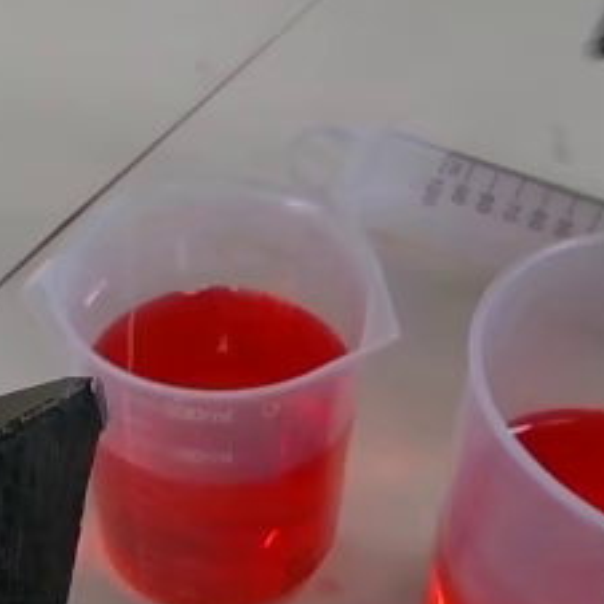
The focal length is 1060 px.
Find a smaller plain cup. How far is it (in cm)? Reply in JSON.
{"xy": [215, 506], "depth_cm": 23.8}
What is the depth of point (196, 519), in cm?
24.1
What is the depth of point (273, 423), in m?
0.224
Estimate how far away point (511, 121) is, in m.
0.450
